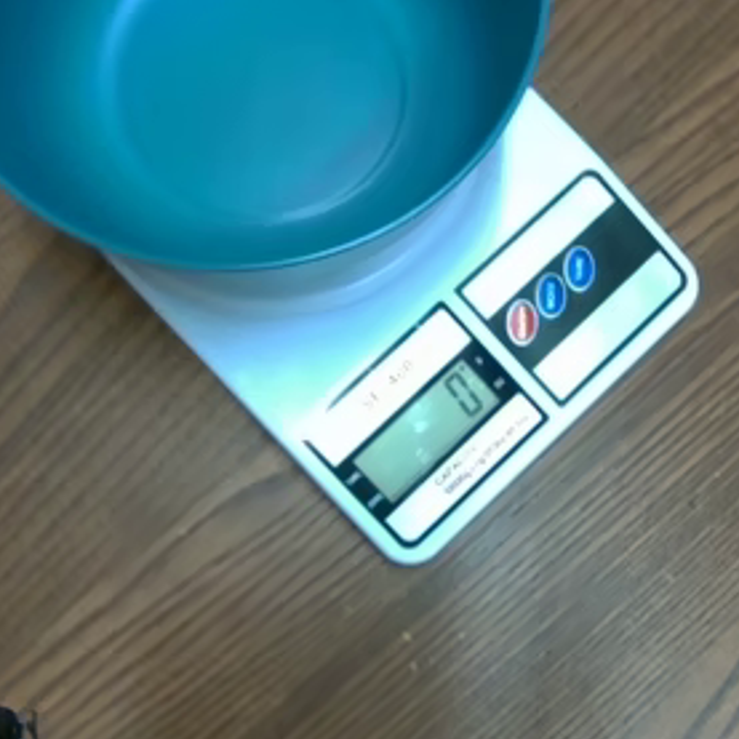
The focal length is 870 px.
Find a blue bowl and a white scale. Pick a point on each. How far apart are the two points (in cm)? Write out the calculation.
Blue bowl: at (225, 118), depth ≈ 28.4 cm
White scale: at (420, 353), depth ≈ 29.9 cm
Offset in the image plane ≈ 9.9 cm
Depth offset = 29.9 − 28.4 = 1.5 cm
Straight-line distance = √(offset in the image plane² + depth offset²) = √(9.9² + 1.5²) = 10.0 cm
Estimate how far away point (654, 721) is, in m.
0.31
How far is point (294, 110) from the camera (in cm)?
28.6
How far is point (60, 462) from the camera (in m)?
0.31
